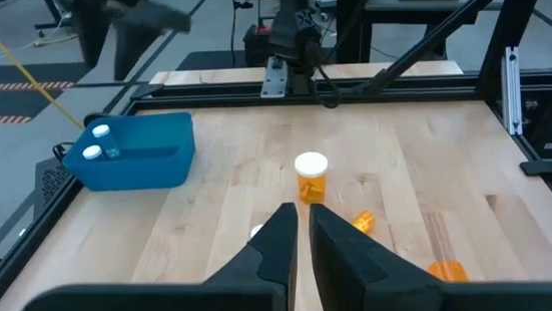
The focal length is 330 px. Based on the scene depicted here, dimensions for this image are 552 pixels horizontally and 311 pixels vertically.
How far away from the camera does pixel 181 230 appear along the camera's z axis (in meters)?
0.45

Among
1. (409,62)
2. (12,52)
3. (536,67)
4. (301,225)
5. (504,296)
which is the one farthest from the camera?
(12,52)

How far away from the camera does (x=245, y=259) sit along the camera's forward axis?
67mm

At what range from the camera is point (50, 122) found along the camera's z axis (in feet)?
7.59

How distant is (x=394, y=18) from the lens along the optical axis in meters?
0.92

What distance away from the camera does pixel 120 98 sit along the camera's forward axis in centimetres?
247.5

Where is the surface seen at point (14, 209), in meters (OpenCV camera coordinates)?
(-1.382, 0.284, 1.681)

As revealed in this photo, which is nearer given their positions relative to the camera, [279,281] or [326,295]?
[279,281]

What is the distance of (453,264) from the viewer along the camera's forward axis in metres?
0.34

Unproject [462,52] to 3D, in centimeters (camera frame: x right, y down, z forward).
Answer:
(145.4, -80.1, 253.7)

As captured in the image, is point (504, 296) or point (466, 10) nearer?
point (504, 296)

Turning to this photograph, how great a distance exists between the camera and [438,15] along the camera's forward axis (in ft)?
2.89

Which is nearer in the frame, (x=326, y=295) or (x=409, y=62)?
(x=326, y=295)

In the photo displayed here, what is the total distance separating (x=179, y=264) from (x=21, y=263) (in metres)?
0.22

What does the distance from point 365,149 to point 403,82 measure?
0.22 metres

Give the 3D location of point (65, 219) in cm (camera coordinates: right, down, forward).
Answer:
(-32.1, 9.7, 48.7)

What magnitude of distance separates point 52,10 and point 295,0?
4.39 m

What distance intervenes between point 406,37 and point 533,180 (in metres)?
2.27

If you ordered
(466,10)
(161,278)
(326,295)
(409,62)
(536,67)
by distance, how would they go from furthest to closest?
(536,67) > (409,62) > (466,10) > (161,278) > (326,295)

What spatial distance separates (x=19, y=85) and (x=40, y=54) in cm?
71.2

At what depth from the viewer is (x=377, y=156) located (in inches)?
21.11

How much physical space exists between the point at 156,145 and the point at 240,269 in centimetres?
57.7

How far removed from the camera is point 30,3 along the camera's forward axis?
183.81 inches
